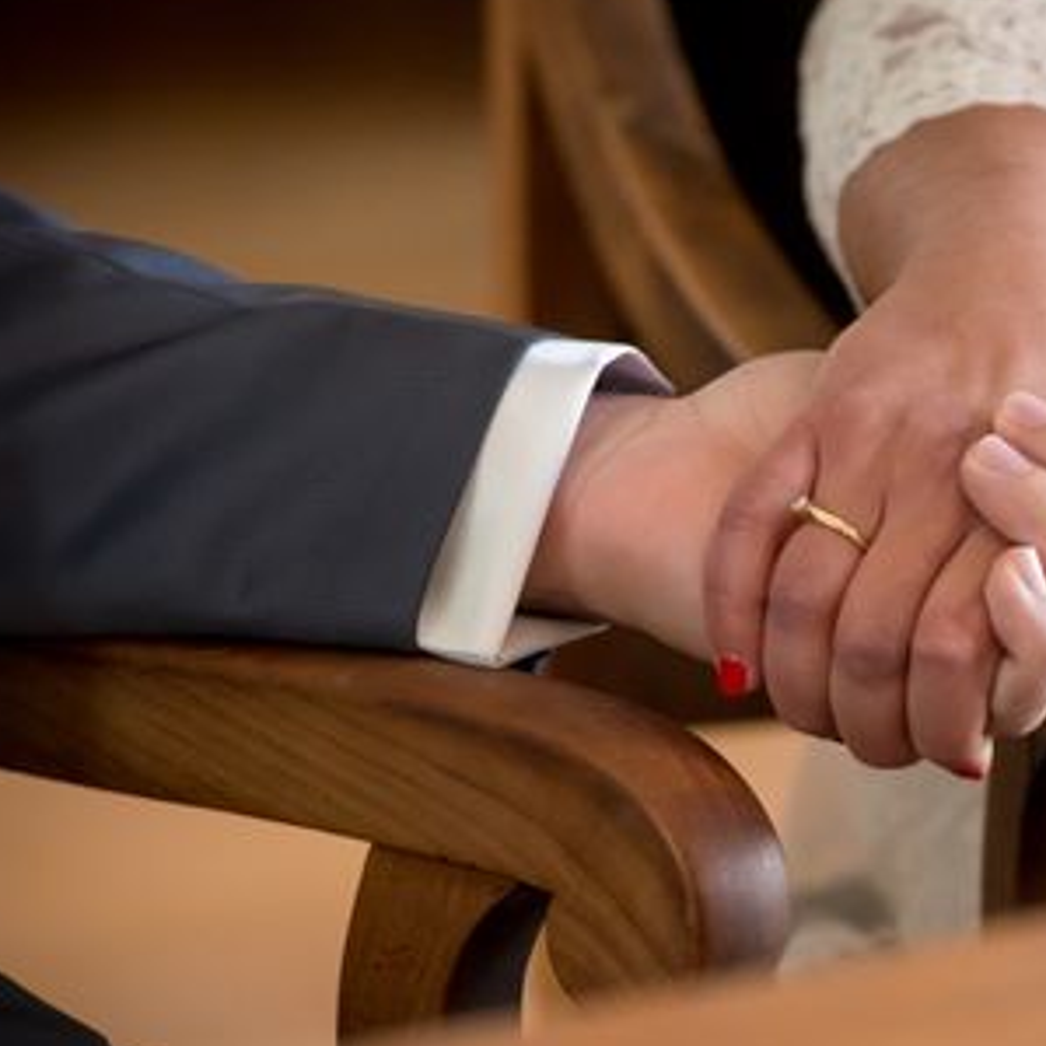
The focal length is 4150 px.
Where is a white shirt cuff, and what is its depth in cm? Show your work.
Location: (519, 505)
Edge pixels: (456, 659), (582, 344)
Size in the image = √((582 - 456)² + (659 - 344)²) = 339 px
Physical size ≈ 7.0 cm
Depth = focal length · physical size / size in the image = 4150 · 7.0 / 339 = 85.7 cm
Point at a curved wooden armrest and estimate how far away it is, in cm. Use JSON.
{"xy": [372, 781], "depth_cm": 82.1}
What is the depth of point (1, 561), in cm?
85.3
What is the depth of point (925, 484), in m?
0.836
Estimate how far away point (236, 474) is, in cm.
85.6
